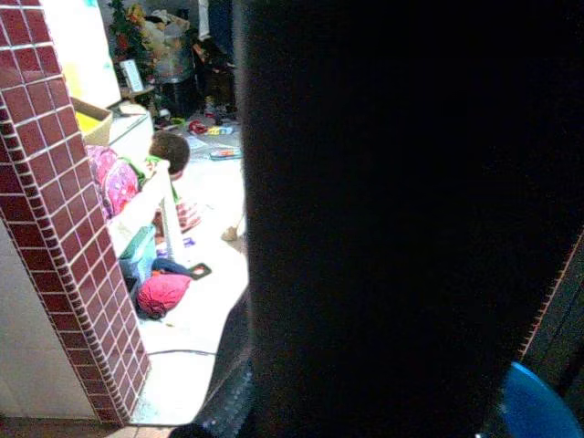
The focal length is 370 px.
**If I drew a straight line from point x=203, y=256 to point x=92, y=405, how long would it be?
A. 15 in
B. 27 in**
B

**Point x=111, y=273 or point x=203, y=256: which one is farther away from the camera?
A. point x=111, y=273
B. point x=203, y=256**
B

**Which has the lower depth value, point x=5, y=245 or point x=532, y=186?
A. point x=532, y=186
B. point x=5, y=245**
A

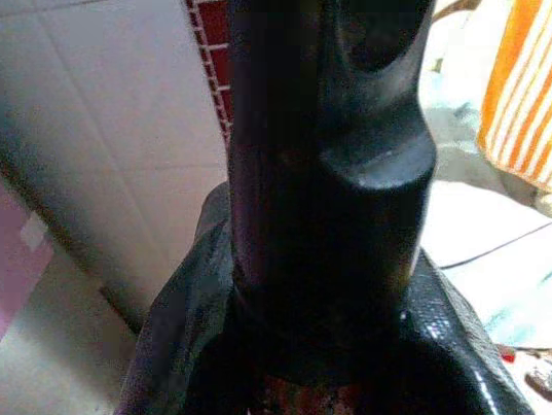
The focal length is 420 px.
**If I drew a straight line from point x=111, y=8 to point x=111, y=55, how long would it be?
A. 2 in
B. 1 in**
A

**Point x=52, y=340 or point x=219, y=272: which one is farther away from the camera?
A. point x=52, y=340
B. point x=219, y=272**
A

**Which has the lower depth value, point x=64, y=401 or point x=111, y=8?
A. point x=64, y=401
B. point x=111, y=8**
B

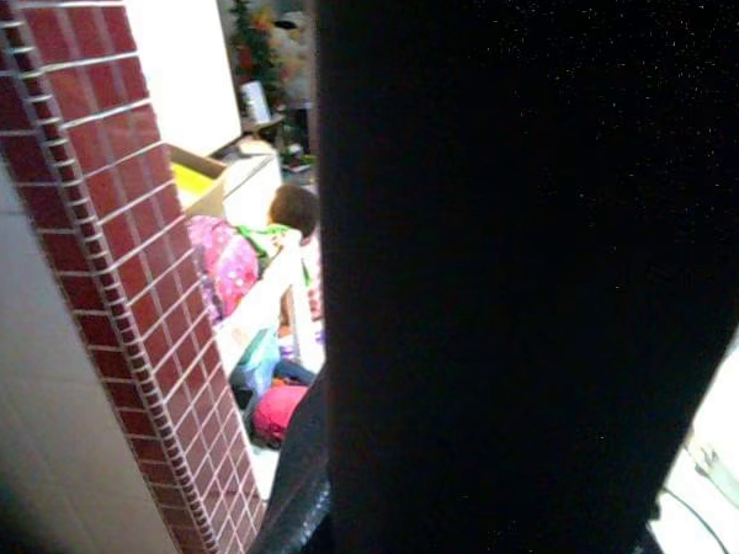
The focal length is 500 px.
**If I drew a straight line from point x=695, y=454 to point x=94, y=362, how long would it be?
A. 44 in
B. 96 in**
A

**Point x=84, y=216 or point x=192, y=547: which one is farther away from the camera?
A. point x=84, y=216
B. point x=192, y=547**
B

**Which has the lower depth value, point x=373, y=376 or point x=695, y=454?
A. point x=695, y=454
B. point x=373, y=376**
B

